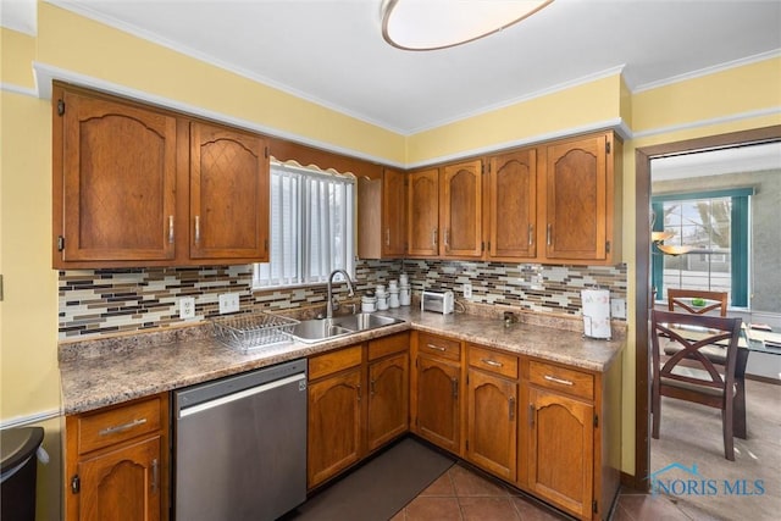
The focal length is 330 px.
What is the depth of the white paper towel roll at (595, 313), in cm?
203.3
